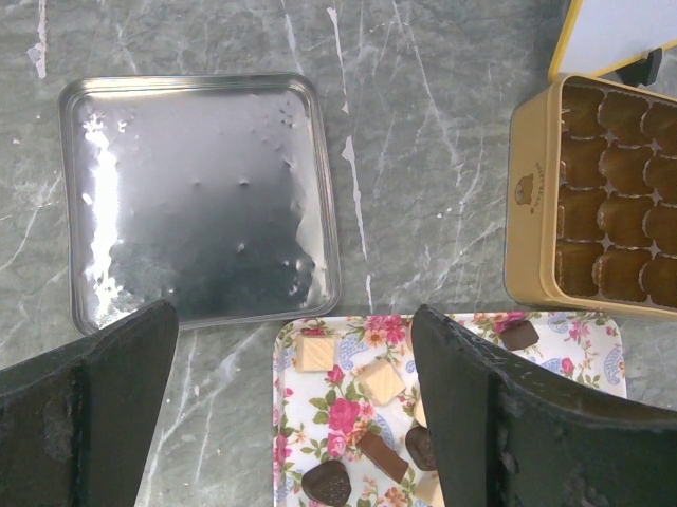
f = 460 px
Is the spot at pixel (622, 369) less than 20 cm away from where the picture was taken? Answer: No
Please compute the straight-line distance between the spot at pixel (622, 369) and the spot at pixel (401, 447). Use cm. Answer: 20.3 cm
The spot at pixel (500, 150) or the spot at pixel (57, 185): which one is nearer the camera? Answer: The spot at pixel (57, 185)
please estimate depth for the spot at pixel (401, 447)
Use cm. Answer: 34.6 cm
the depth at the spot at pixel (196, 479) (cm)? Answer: 30.7 cm
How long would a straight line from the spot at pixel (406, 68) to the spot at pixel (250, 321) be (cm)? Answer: 25.1 cm
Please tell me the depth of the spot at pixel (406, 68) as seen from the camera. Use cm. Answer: 39.5 cm
